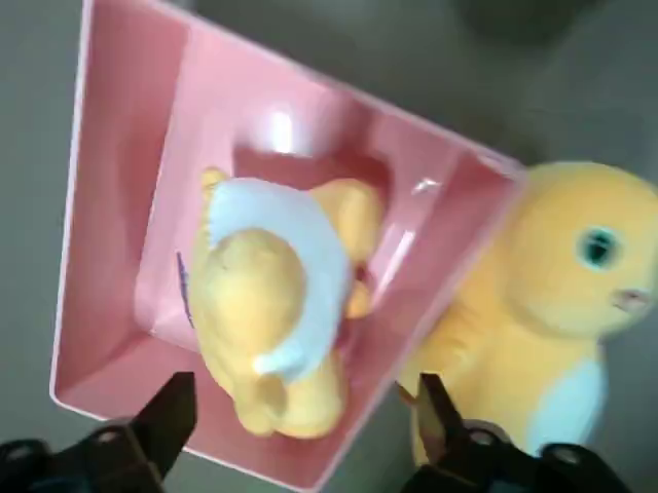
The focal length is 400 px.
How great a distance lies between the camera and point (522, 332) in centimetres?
24.6

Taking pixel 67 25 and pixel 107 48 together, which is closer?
pixel 107 48

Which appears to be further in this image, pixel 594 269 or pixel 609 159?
pixel 609 159

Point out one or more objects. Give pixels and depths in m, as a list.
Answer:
- doll (272, 328): 0.232 m

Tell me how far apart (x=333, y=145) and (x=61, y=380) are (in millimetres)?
306

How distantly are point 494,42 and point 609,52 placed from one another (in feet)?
0.248

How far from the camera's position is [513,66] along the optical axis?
10.73 inches

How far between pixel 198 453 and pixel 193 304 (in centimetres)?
13.9

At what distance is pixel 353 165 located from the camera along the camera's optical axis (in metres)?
0.311

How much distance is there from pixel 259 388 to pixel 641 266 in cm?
22.8

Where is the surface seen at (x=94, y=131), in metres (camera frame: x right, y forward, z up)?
(-0.140, 0.234, 0.071)

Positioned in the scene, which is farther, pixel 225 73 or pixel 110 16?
pixel 225 73

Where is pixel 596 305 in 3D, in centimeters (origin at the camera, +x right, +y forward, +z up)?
(15.4, 22.9, -3.1)

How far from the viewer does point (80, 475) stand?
86 millimetres

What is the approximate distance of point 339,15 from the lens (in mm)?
269

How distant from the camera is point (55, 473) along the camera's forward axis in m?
0.093

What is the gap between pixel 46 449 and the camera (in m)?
0.099

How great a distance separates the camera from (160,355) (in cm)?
40.6
